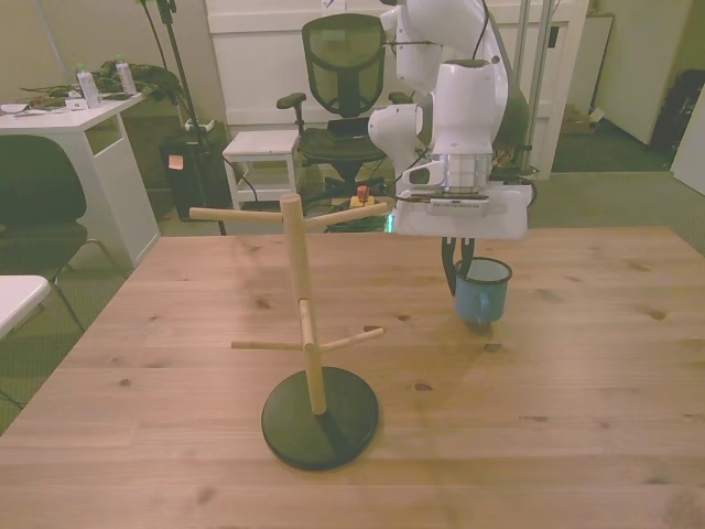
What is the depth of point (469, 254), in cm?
66.8
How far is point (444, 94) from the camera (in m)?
0.597
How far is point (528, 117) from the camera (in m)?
0.681
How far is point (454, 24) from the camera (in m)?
0.729
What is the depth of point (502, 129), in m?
0.677
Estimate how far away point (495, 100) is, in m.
0.600
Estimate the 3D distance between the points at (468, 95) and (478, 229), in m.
0.189
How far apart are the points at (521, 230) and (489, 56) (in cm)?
30.7
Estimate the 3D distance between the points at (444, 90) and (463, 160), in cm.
9.8
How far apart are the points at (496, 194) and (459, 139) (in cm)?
9.6
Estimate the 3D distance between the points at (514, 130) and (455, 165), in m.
0.146
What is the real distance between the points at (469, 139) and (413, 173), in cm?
9.1
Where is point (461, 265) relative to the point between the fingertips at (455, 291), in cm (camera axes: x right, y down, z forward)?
0.3, -4.3, -2.5
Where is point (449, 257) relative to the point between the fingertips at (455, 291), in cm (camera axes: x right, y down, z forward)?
-1.4, -5.5, -2.3
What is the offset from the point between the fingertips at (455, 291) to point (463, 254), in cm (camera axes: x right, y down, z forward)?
0.5, -6.0, -3.1
